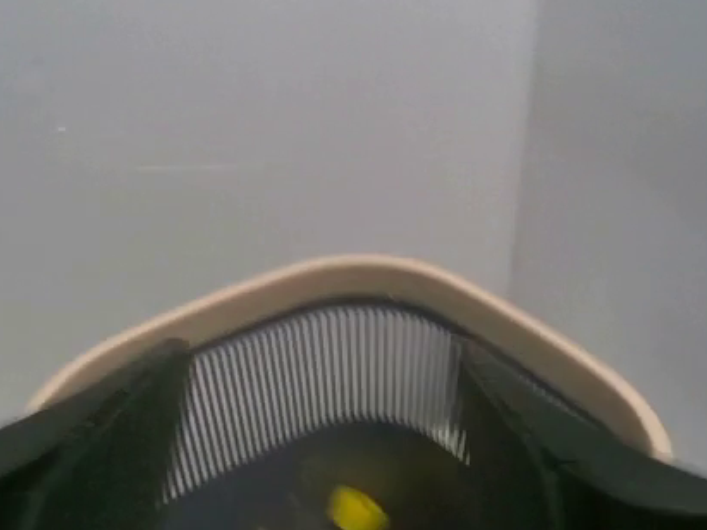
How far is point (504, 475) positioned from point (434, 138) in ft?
1.797

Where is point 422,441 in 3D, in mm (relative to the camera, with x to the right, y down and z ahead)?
(44, 113, 428)

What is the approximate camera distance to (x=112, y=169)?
545 millimetres

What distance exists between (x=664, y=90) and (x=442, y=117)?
19.7 cm

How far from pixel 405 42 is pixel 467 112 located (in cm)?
9.2

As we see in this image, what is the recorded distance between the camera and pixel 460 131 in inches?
24.95

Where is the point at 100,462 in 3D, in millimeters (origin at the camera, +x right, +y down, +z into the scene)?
(-37, 29, 98)

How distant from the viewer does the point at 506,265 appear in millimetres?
723

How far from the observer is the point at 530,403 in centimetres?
10.7

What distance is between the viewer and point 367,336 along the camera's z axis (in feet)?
1.378

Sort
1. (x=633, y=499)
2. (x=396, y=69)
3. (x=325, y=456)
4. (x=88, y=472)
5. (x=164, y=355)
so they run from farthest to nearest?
(x=396, y=69), (x=325, y=456), (x=164, y=355), (x=88, y=472), (x=633, y=499)

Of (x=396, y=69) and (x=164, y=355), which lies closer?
(x=164, y=355)

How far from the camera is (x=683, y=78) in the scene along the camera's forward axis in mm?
465

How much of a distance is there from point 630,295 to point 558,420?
0.498 metres

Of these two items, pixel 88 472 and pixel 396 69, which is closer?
pixel 88 472

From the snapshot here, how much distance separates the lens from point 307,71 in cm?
56.1

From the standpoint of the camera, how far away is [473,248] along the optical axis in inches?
27.54

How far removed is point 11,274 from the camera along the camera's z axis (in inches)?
21.81

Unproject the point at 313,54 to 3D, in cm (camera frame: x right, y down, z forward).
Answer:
(-3.3, -17.3, 55.7)

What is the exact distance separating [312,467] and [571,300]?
0.317 meters

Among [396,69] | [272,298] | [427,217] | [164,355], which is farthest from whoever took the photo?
[427,217]

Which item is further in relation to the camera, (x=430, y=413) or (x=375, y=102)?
(x=375, y=102)

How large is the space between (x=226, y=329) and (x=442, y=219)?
0.337 meters
